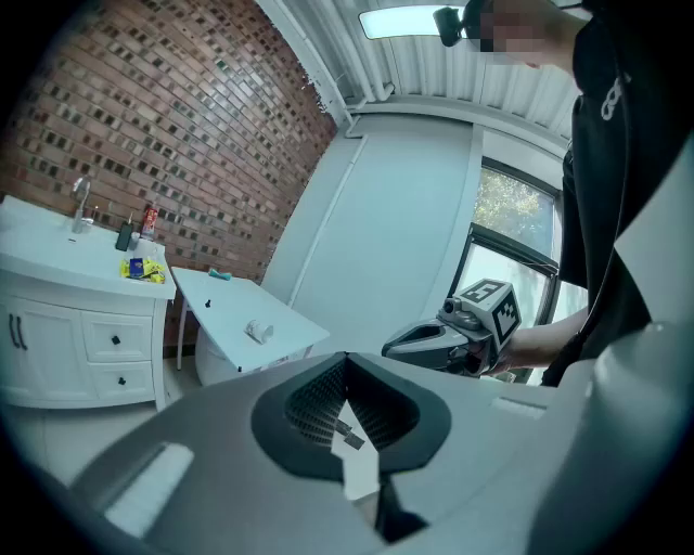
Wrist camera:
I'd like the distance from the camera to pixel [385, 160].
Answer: 112.8 cm.
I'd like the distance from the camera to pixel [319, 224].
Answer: 123.8 cm.
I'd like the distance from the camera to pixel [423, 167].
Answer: 101.2 cm.
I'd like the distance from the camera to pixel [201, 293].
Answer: 59.3 cm.
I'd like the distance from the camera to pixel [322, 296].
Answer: 114.6 cm.
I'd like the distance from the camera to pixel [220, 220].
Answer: 87.1 cm.
